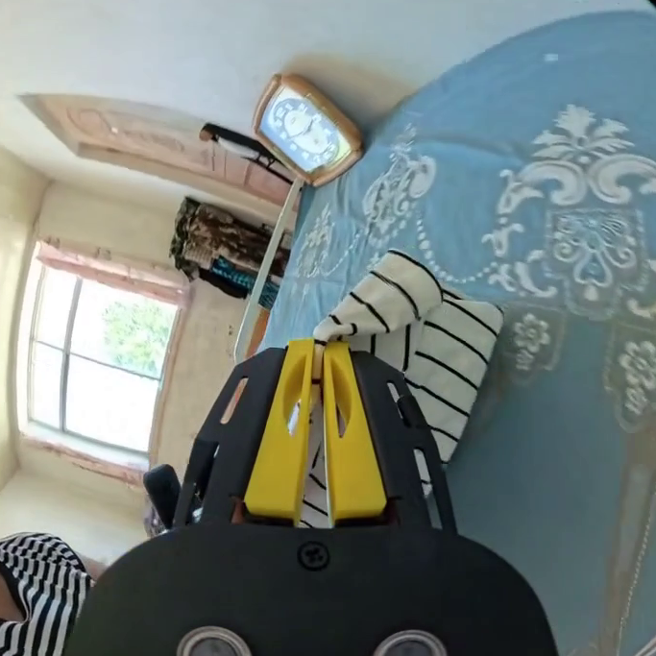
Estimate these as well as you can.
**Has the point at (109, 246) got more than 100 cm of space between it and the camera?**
yes

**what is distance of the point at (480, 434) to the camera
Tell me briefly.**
23.7 cm.

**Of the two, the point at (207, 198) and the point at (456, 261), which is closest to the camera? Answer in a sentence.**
The point at (456, 261) sits closer.

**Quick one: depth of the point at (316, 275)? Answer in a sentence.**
It's about 77.9 cm away.

